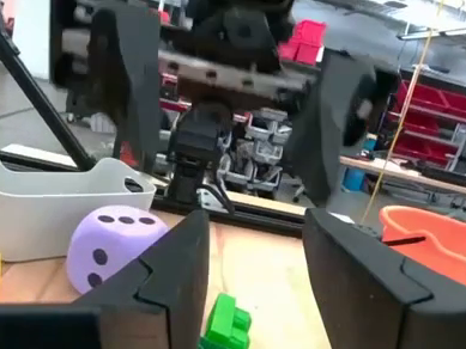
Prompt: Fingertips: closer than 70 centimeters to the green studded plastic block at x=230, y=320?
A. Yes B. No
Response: A.

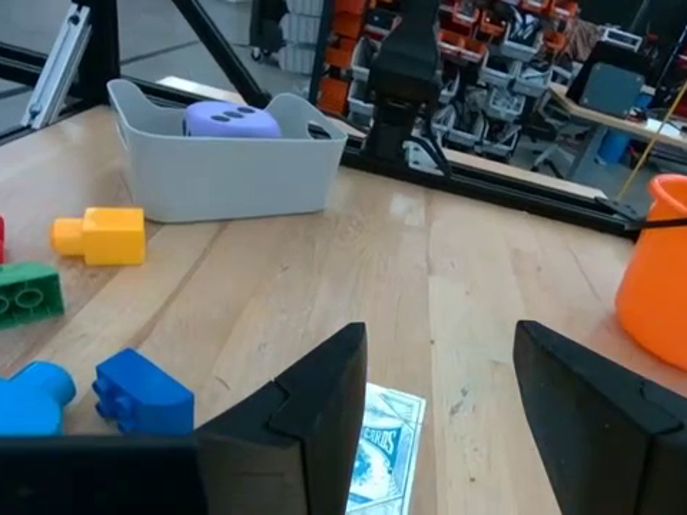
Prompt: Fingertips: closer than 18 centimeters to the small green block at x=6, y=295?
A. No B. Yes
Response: A.

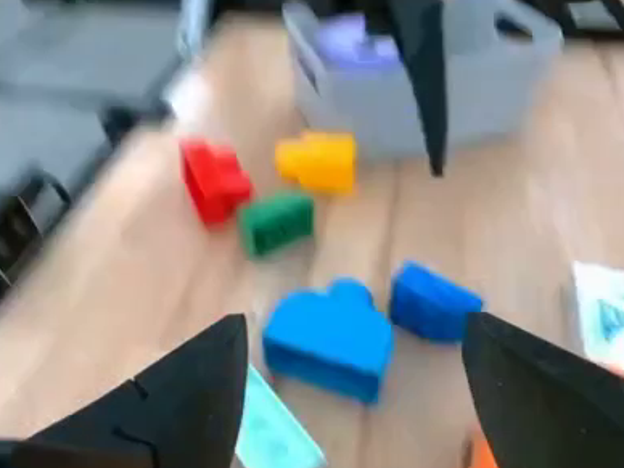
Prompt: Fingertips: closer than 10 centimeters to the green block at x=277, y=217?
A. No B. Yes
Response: A.

